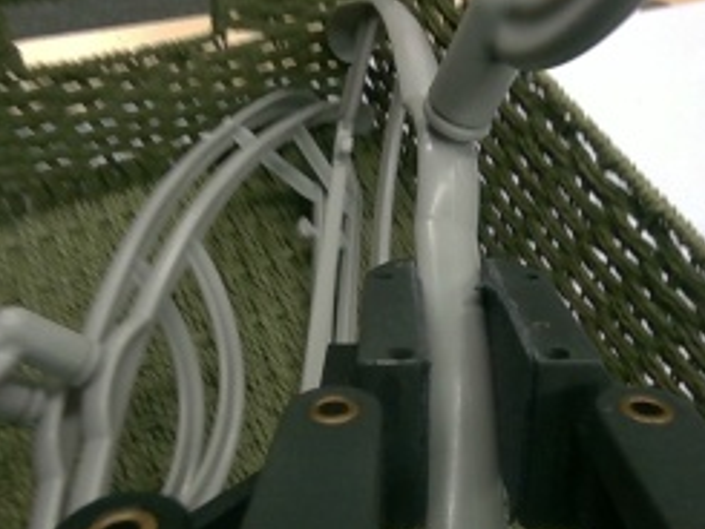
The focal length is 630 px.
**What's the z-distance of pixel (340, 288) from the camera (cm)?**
around 28.7 centimeters

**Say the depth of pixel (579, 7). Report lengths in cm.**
around 8.4 centimeters

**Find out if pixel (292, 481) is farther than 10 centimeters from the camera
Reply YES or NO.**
NO

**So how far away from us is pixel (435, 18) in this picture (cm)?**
around 28.0 centimeters

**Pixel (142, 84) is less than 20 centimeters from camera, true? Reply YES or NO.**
NO

